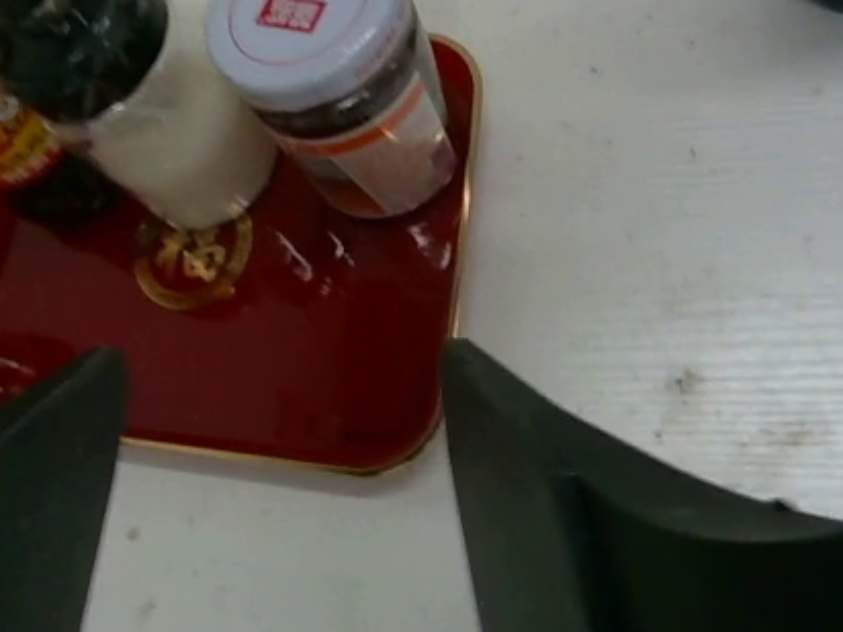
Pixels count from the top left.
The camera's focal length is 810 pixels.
**Question:** Compute the distance from the fingertips to the red tray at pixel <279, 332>.
**Answer:** 157 mm.

**Question:** sideways offset the tall bottle at pixel <80, 35> vs gripper
**Answer:** Left: 63 mm.

**Question:** What distance along the pointing axis separates the jaws from the tall bottle at pixel <80, 35>?
**Answer:** 125 mm.

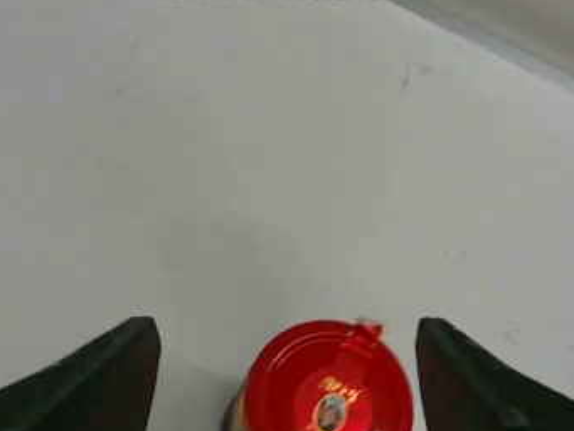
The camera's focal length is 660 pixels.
**Question:** Compute the distance from the fingertips to the red-capped jar.
**Answer:** 102 mm.

